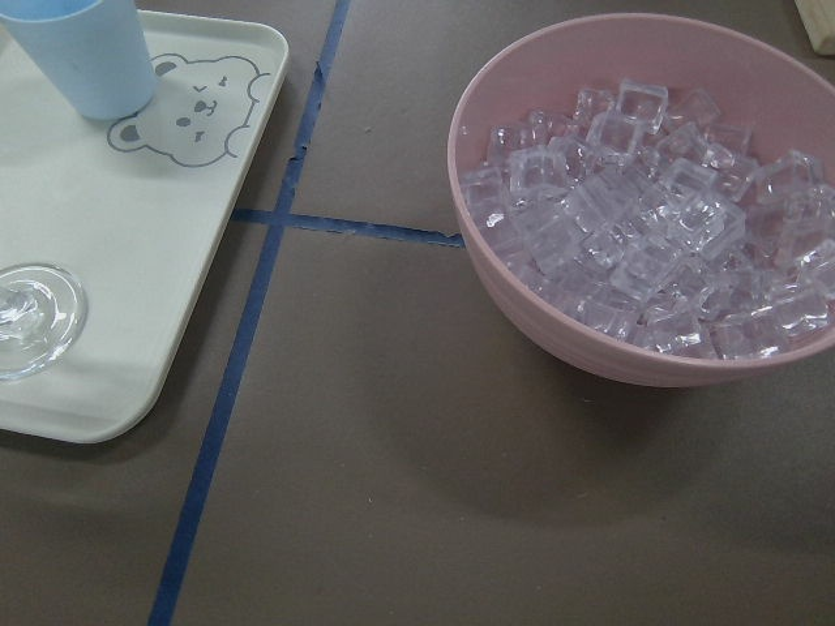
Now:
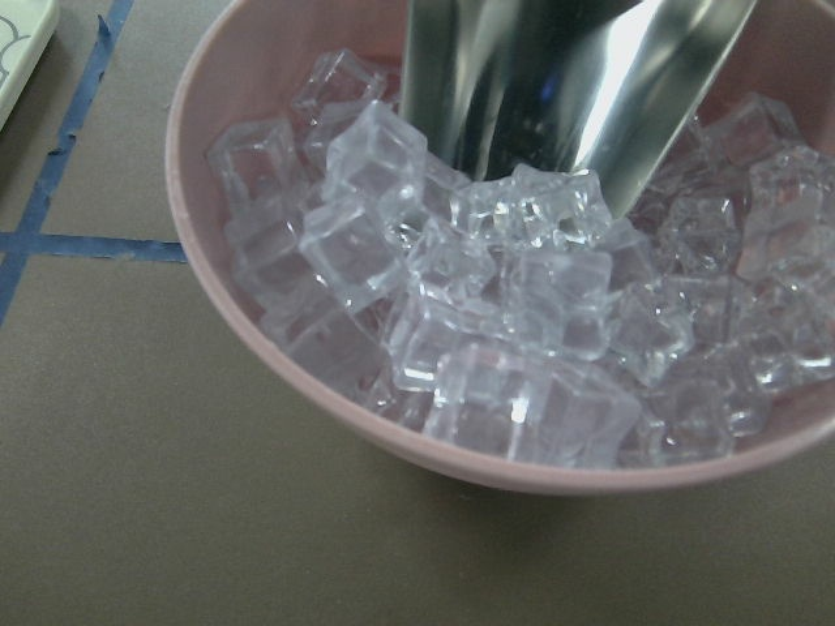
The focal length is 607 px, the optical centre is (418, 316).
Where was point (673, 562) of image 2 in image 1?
[723, 449]
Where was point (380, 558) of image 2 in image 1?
[530, 432]
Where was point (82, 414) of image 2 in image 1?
[331, 331]
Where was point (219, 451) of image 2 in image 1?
[422, 360]
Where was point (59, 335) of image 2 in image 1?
[311, 281]
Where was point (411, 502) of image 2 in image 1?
[549, 400]
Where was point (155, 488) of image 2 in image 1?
[382, 379]
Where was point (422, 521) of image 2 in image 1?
[556, 411]
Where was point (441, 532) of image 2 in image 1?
[569, 419]
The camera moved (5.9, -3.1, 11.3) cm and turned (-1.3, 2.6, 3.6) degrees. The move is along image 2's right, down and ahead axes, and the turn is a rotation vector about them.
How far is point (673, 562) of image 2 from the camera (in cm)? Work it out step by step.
Match in image 1: (723, 449)
Lens distortion: small
Without the rotation = (723, 449) rotated by (1.3, -2.6, -3.6) degrees = (695, 414)
Shift in y = 414 - 562 = -148 px
Pixels from centre = 414 - 316 = 98 px
Depth = (focal length * move down - pixels from centre * move ahead) / shift = (607 * (-3.1) - 98 * 11.3) / (-148) = (-1881.7 - 1107.4) / (-148) = -2989.1 / (-148) = 20.2 cm
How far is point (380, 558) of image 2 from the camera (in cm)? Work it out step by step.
Match in image 1: (530, 432)
Lens distortion: small
Without the rotation = (530, 432) rotated by (1.3, -2.6, -3.6) degrees = (508, 411)
Shift in y = 411 - 558 = -147 px
Pixels from centre = 411 - 316 = 95 px
Depth = (focal length * move down - pixels from centre * move ahead) / shift = (607 * (-3.1) - 95 * 11.3) / (-147) = (-1881.7 - 1073.5) / (-147) = -2955.2 / (-147) = 20.1 cm
